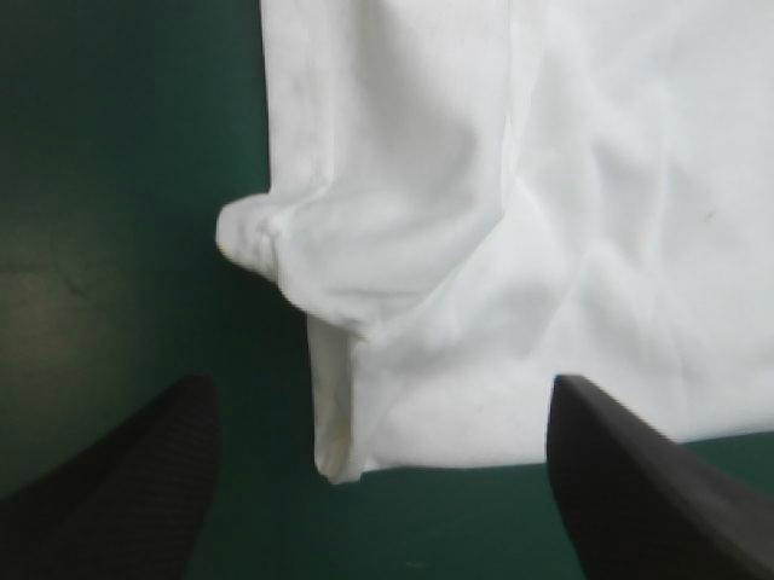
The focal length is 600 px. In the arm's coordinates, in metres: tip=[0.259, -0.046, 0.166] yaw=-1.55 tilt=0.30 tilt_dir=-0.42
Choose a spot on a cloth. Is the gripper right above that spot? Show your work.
Cloth: pixel (520, 196)
Where the gripper would land: (364, 357)
Offset right in the image ≈ 0.056 m
Offset up in the image ≈ 0.044 m
Image right, in the arm's axes = (cos(yaw), sin(yaw)) = (cos(-1.55), sin(-1.55)) = (0.021, -1.000)
Image up, in the arm's axes = (-sin(yaw), cos(yaw)) = (1.000, 0.021)
Move = offset right * image right + offset up * image up = 0.056 * (0.021, -1.000) + 0.044 * (1.000, 0.021) = (0.045, -0.055) m
Target = tip + move = (0.259, -0.046) + (0.045, -0.055) = (0.304, -0.101) m
Length of the move = sqrt(0.045^2 + (-0.055)^2) = 0.071 m
Lined up (within 0.02 m)? 0.071 >= 0.02, so no
